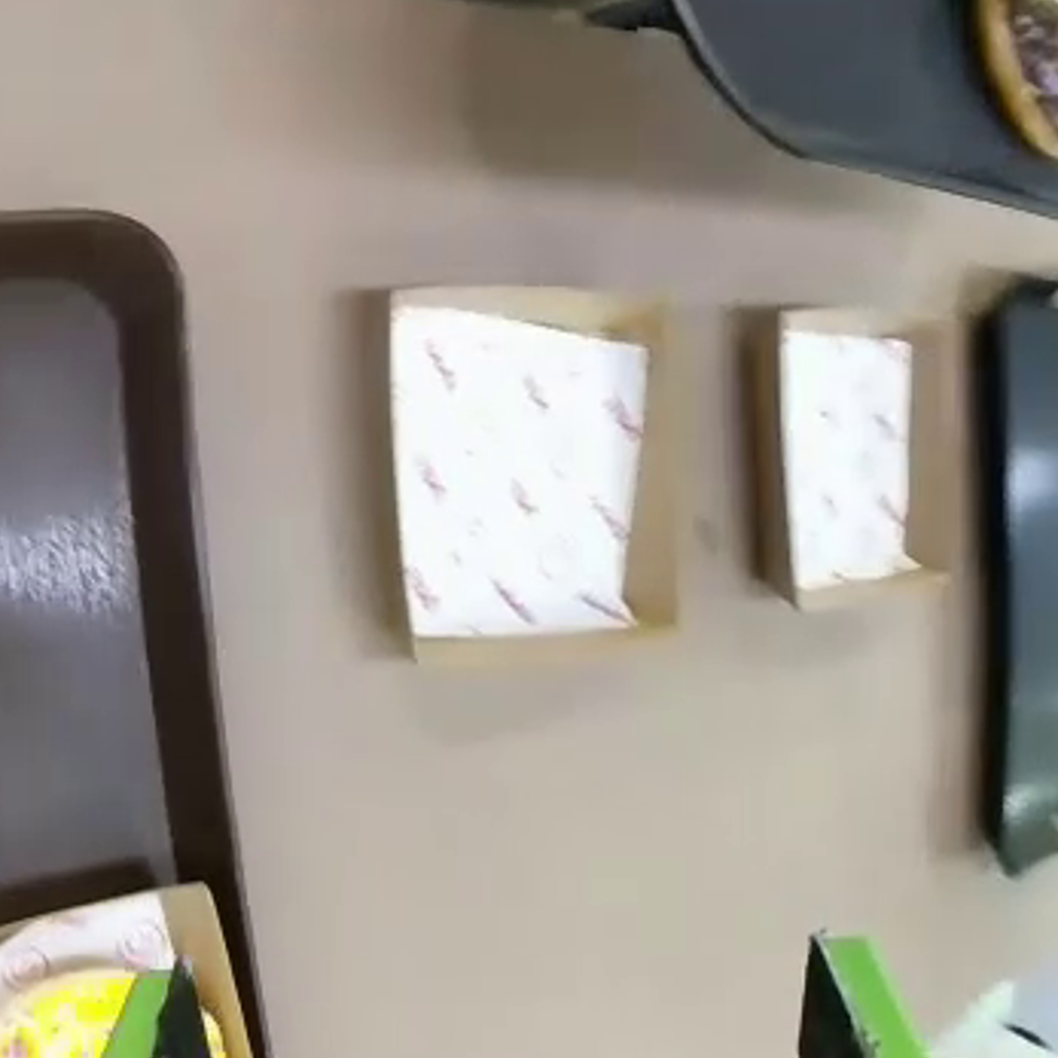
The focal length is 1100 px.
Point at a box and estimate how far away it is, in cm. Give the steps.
Location: (855, 452)
Edge pixels: (846, 308), (866, 597)
Apparent size = √((866 - 846)² + (597 - 308)²) = 290 px
Actual size ≈ 15.2 cm
Depth = focal length × actual size / apparent size = 1100 × 15.2 / 290 = 57.7 cm
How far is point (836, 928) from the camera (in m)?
0.610
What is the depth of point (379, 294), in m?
0.411
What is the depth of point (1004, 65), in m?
0.378
